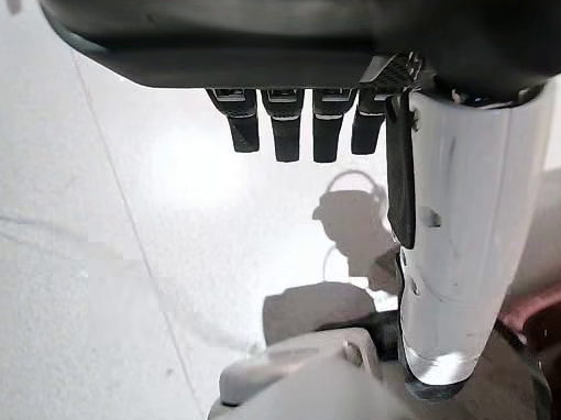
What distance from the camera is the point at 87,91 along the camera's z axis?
625mm

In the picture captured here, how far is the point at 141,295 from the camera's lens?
54.4 centimetres

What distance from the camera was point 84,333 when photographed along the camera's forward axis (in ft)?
1.81

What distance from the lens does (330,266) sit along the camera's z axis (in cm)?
49.6

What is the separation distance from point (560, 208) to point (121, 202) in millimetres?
623

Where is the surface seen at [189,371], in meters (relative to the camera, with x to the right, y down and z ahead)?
(-0.122, 0.217, 0.512)

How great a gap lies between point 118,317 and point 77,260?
0.11 m

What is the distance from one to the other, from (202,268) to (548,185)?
0.49 metres

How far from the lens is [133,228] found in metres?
0.56

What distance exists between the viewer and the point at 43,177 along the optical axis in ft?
2.00

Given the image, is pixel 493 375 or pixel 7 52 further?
pixel 7 52

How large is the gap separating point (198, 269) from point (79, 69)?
1.371 feet

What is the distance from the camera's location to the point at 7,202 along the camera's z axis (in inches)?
24.13

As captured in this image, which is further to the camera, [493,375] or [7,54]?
[7,54]

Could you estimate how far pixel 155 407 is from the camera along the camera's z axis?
1.686ft

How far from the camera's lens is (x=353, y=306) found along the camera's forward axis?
0.48 m

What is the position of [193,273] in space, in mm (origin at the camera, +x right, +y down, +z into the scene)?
(-125, 90, 535)

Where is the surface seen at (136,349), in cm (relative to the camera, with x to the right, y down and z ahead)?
(-19.9, 19.3, 53.3)

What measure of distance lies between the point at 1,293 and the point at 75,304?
128 mm

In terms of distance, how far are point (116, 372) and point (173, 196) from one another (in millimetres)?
256
